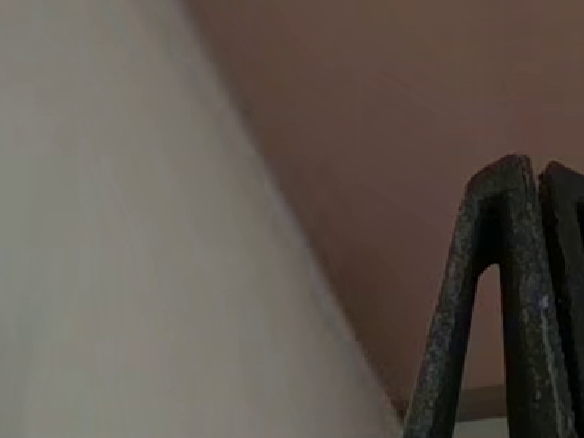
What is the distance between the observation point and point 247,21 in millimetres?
605

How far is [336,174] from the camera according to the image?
718mm

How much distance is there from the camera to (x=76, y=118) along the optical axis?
414 millimetres

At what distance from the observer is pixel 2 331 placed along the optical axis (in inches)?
13.19

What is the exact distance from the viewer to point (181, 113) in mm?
531

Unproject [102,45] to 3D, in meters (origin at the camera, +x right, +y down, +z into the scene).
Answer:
(-0.083, -0.079, 0.454)

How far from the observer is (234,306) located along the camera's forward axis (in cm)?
54.0

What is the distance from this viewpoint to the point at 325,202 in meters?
0.738

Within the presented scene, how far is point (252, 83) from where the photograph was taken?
0.646 m

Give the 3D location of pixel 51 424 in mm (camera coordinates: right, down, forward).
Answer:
(-81, 72, 351)

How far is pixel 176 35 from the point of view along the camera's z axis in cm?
55.0
